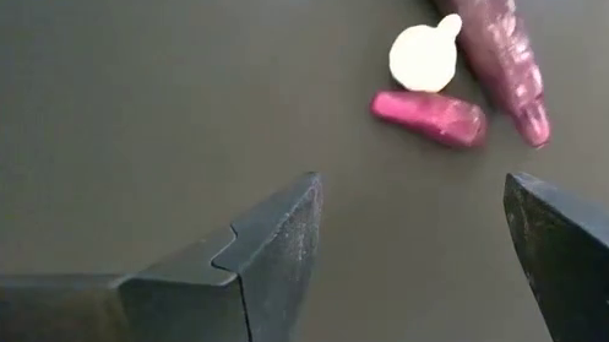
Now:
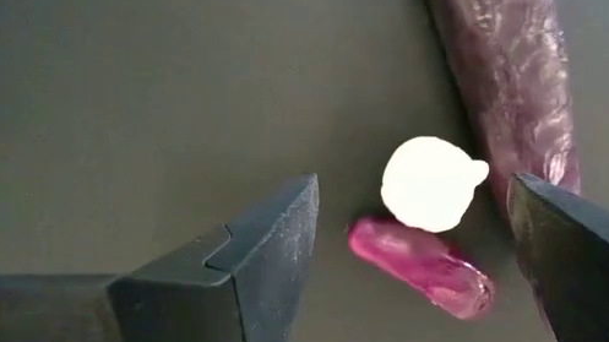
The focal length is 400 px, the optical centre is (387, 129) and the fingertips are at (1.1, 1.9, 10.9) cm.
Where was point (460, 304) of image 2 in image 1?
[463, 130]
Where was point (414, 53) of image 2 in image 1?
out of view
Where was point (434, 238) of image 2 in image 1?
[435, 94]
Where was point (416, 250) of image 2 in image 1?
[423, 104]
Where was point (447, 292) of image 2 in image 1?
[452, 124]
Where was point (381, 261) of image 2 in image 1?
[398, 115]
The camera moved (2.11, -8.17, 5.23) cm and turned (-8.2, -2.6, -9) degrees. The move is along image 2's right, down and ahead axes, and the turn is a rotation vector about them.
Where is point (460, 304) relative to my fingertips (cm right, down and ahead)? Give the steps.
In image 1: (463, 130)
Lens distortion: small
Without the rotation = (463, 130) rotated by (8.2, 2.6, 9) degrees = (486, 86)
Disparity in y = 86 - 304 = -218 px
Pixels from centre = 86 - 129 = -43 px
Depth = (focal length * move down - pixels from centre * move ahead) / disparity = (400 * (-8.17) - (-43) * 5.23) / (-218) = (-3268 - (-224.89)) / (-218) = -3043.11 / (-218) = 14.0 cm
Right of the camera = (x - centre x) * depth / focal length = (460 - 387) * 14.0 / 400 = 2.6 cm
Down from the camera = (y - centre y) * depth / focal length = (304 - 129) * 14.0 / 400 = 6.1 cm
From the fingertips = (right, down, depth) - fingertips = (2.6, 6.1, 14.0) - (1.1, 1.9, 10.9) = (1.5, 4.2, 3.1) cm
If I closed now, would that point be between the fingertips? no
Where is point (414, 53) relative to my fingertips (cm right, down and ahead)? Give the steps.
In image 1: out of view, so can't triangulate
Depth by eye ≈ 17.1 cm
Right of the camera = (x - centre x) * depth / focal length = (414 - 387) * 17.1 / 400 = 1.2 cm
Down from the camera = (y - centre y) * depth / focal length = (53 - 129) * 17.1 / 400 = -3.2 cm
From the fingertips = (right, down, depth) - fingertips = (1.2, -3.2, 17.1) - (1.1, 1.9, 10.9) = (0.1, -5.1, 6.2) cm
If I closed now, would that point be between the fingertips? no
